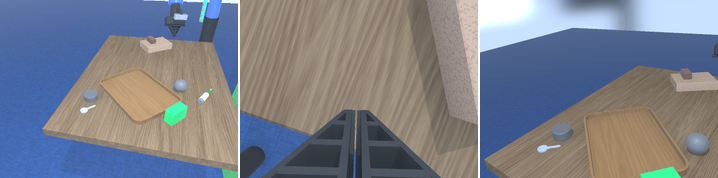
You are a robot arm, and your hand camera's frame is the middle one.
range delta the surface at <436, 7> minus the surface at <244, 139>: -68 cm.
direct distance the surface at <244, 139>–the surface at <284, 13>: 84 cm.
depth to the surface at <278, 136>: 80 cm.
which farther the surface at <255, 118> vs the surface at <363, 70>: The surface at <255, 118>.
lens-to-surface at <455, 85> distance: 11 cm.
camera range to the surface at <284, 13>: 11 cm.
